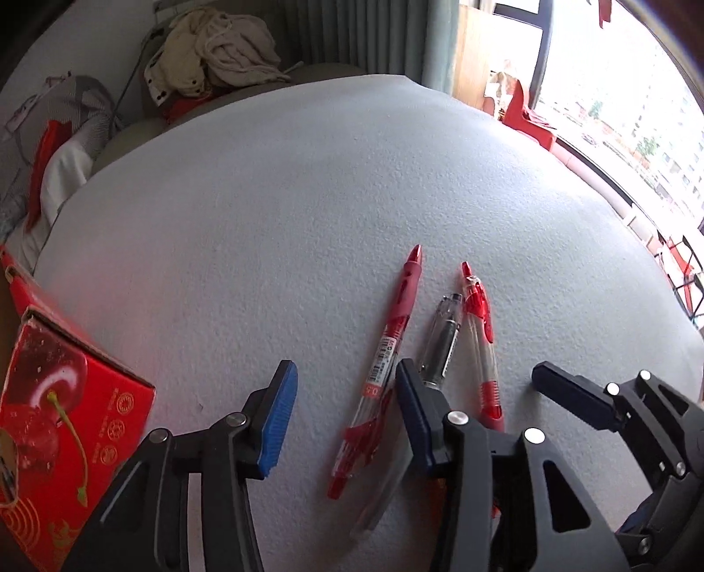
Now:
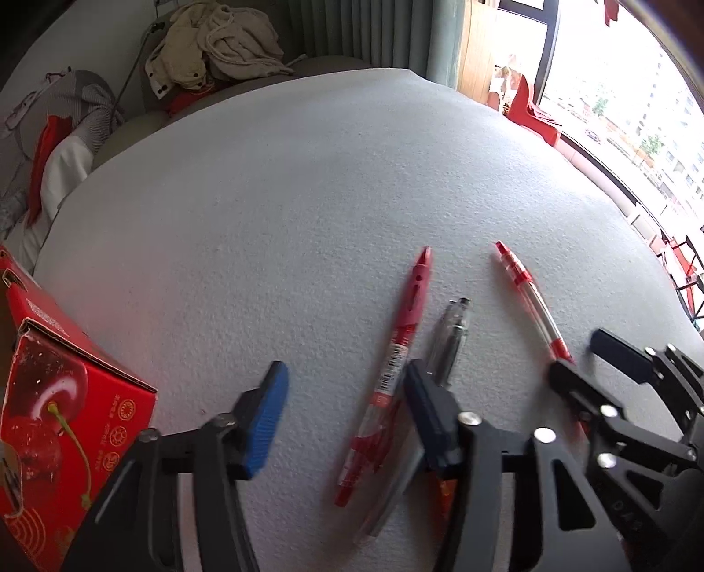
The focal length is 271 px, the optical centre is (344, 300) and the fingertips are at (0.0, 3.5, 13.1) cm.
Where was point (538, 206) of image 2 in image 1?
[531, 206]
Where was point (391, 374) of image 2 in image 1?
[380, 365]
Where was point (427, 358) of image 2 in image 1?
[419, 352]
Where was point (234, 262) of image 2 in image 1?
[232, 261]
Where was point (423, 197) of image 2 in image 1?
[416, 198]
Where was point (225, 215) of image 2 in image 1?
[224, 217]
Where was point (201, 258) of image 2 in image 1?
[200, 257]
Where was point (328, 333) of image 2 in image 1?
[323, 328]
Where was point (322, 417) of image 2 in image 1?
[317, 410]
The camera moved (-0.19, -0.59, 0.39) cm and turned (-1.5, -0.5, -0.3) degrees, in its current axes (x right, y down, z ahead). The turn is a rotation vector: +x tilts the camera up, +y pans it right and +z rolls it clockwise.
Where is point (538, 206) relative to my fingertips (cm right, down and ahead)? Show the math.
Same point in image 1: (531, 206)
Lens distortion: too large to triangulate
Estimated depth ≈ 19.3 cm
Right of the camera ≈ 18.0 cm
Down from the camera ≈ -8.8 cm
From the fingertips = (right, down, depth) − fingertips = (18.0, -8.8, 19.3) − (0.0, 3.5, 13.1) = (18.0, -12.3, 6.2) cm
Between the fingers? no
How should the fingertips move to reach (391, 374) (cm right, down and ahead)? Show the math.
Same point in image 1: (380, 365)
Lens distortion: small
With the camera's turn undone = (380, 365) rotated by (1.5, 0.5, 0.3) degrees = (382, 358)
Shift in y = 358 − 374 = -16 px
Pixels from centre = 358 − 300 = 58 px
Depth = (focal length × move down − pixels from centre × move ahead) / shift = (271 × (-0.59) − 58 × 0.39) / (-16) = (-159.89 − 22.62) / (-16) = -182.51 / (-16) = 11.4 cm
Right of the camera = (x − centre x) × depth / focal length = (391 − 344) × 11.4 / 271 = 2.0 cm
Down from the camera = (y − centre y) × depth / focal length = (374 − 300) × 11.4 / 271 = 3.1 cm
From the fingertips = (right, down, depth) − fingertips = (2.0, 3.1, 11.4) − (0.0, 3.5, 13.1) = (2.0, -0.4, -1.7) cm
Between the fingers? maybe
